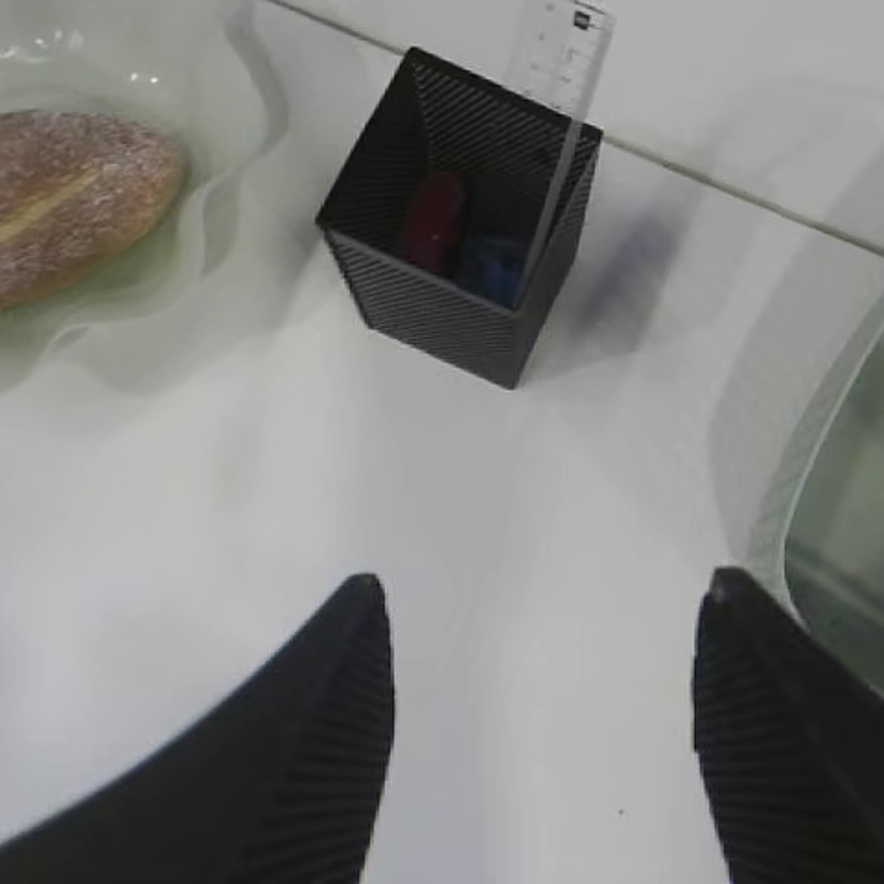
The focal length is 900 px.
Question: Give the depth of the holder at (x=453, y=240) relative to the camera. In cm, please.
Answer: 36.5

Question: Figure out whether the holder at (x=453, y=240) lies left or right of the hand.
Answer: left

